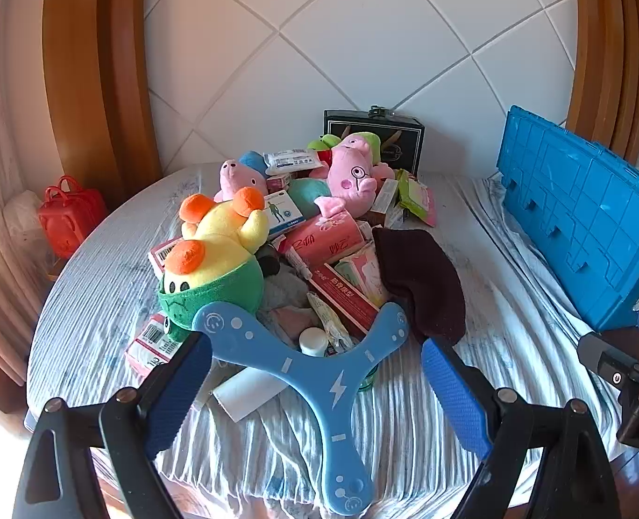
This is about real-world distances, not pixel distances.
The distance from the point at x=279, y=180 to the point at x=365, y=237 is 7.2 in.
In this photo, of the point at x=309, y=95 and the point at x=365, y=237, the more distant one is the point at x=309, y=95.
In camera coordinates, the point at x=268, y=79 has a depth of 29.2 in.
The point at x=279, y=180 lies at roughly 19.4 in from the camera.
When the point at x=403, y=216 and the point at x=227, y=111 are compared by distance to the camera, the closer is the point at x=403, y=216.
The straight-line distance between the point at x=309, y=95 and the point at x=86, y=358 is 33.9 in.
